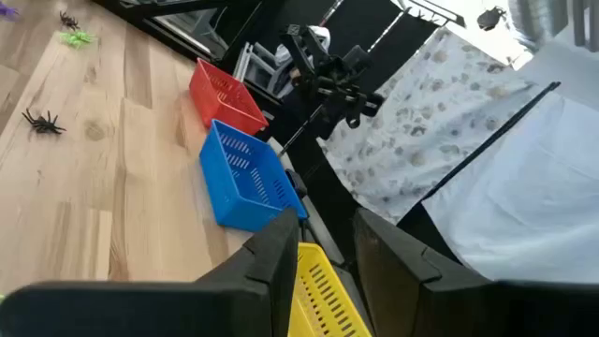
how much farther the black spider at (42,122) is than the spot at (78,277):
7.5 centimetres
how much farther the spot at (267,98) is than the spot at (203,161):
44.9 centimetres
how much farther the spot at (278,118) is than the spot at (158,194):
59.0 centimetres
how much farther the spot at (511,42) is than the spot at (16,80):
189.3 centimetres
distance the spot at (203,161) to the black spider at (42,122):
17.5 centimetres
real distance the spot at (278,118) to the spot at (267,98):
7.6 centimetres
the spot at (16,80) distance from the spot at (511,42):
276.7 centimetres
